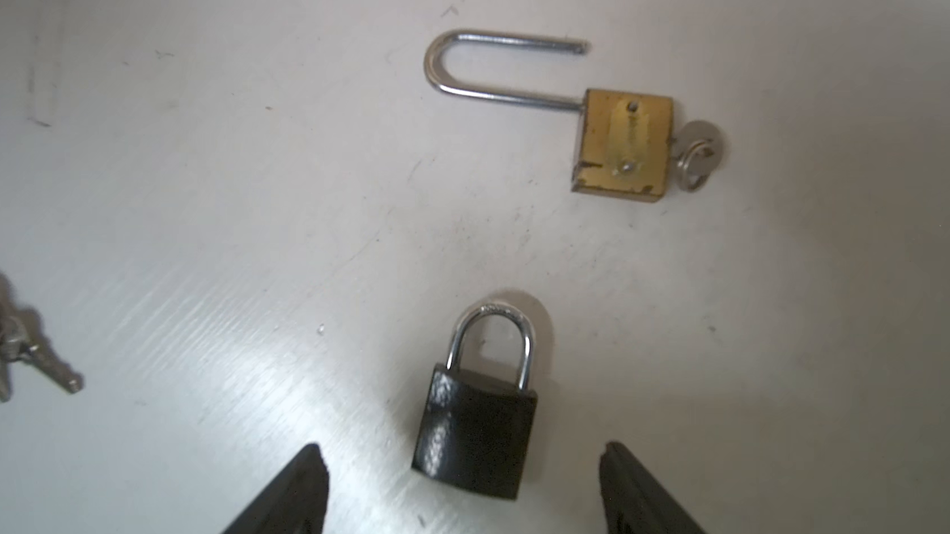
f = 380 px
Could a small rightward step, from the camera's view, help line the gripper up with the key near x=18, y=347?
No
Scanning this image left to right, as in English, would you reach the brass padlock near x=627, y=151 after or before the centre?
After
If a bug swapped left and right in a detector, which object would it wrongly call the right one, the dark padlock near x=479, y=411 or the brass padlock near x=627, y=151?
The dark padlock
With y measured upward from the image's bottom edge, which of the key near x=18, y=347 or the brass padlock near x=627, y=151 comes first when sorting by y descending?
The brass padlock
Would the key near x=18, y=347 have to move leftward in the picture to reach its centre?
No
